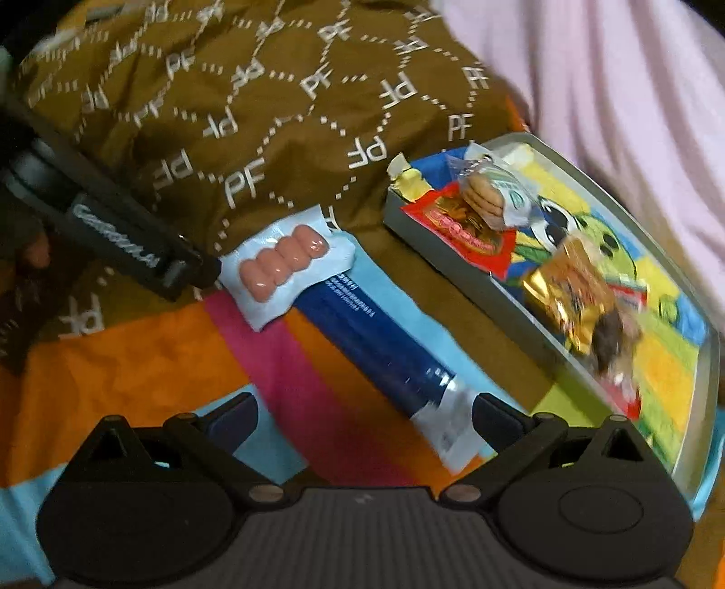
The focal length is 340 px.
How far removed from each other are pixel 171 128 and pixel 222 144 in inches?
2.24

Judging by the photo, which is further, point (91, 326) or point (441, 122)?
point (441, 122)

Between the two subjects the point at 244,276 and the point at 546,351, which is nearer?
the point at 546,351

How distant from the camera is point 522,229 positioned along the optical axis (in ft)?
0.919

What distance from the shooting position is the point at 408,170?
244 mm

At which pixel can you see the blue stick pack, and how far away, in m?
(380,345), 0.196 m

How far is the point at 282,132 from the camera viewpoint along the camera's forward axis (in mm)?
217

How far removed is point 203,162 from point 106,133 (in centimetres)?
10.9

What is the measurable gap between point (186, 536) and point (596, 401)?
0.759 feet

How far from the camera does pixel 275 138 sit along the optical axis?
0.705 feet

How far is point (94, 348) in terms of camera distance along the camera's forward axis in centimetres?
15.7

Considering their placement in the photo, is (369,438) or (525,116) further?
(525,116)

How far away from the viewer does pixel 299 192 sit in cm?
23.9

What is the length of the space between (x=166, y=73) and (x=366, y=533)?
1.205ft

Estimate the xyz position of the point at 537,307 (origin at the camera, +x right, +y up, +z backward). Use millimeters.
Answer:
(108, 5, -191)

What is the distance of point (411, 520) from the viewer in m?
0.049

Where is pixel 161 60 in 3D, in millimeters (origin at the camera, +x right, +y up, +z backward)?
(-193, 241, -203)

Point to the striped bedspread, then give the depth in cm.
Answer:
(136,363), 16.9 cm

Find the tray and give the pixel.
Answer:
[476,281]

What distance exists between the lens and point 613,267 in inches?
11.03
